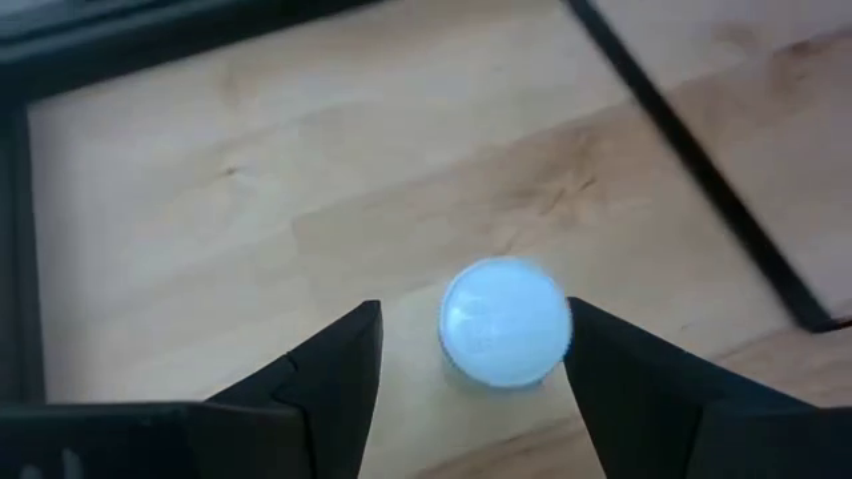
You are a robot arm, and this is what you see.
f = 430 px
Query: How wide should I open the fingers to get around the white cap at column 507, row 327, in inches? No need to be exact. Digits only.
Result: 1
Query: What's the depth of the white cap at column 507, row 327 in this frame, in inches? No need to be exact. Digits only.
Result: 3
